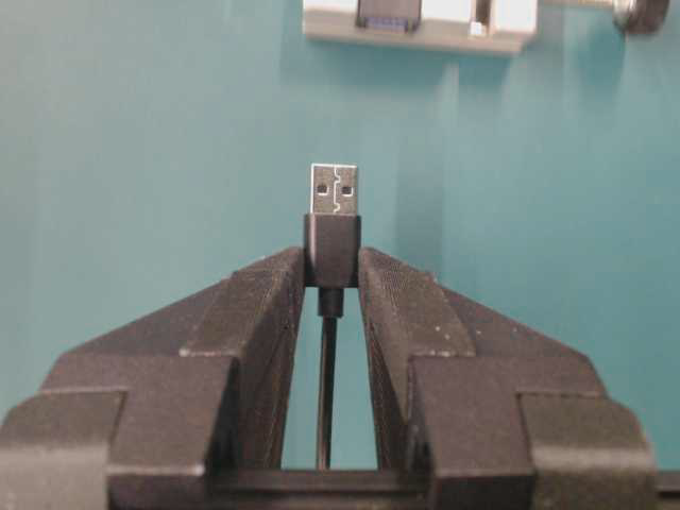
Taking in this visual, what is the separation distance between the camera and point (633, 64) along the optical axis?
0.22 m

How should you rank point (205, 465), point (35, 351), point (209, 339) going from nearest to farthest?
point (205, 465) < point (209, 339) < point (35, 351)

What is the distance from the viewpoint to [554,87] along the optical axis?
21.3 cm

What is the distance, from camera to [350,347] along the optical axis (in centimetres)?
20.1

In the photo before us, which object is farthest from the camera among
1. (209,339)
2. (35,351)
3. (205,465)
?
(35,351)

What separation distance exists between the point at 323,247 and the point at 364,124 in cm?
5.7

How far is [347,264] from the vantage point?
0.543 ft

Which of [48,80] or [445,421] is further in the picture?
[48,80]

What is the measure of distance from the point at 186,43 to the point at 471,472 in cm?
17.1

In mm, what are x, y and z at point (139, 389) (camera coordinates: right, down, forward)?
(-22, 14, 77)

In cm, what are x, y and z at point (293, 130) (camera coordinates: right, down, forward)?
(-1.2, -4.0, 20.4)

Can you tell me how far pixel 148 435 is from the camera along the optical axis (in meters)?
0.07

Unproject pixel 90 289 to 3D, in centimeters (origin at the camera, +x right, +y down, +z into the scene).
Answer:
(-6.9, 0.7, 19.6)

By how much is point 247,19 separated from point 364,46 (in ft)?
0.12

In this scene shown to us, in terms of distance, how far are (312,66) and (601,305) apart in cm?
11.3

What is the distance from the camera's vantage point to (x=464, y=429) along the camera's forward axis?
7.2cm

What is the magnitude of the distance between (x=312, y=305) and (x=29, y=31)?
11.5 cm

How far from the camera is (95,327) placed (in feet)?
0.64

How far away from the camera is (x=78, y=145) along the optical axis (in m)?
0.20

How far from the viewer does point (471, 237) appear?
207 mm

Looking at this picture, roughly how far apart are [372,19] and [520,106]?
0.05m

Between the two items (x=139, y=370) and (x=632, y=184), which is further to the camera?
(x=632, y=184)
